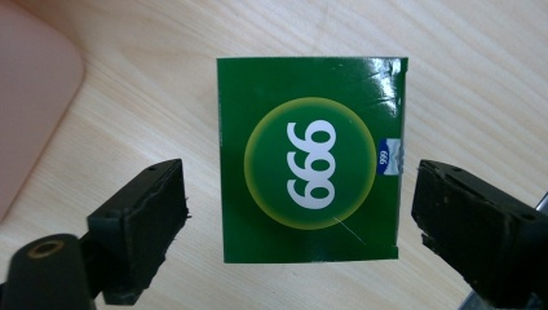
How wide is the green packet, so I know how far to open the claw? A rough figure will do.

roughly 0.07 meters

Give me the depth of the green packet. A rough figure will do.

roughly 0.11 meters

